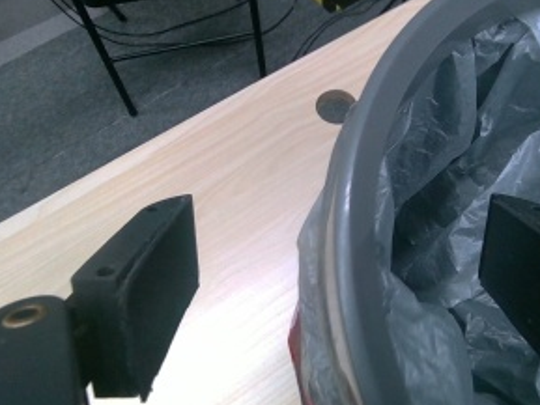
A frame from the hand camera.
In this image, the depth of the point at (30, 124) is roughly 1.3 m.
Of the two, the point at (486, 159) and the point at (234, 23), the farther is the point at (234, 23).
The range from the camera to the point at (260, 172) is 0.4 m.
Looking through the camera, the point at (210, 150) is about 0.5 m away.
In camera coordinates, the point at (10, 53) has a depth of 1.4 m.
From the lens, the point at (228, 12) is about 1.4 m away.
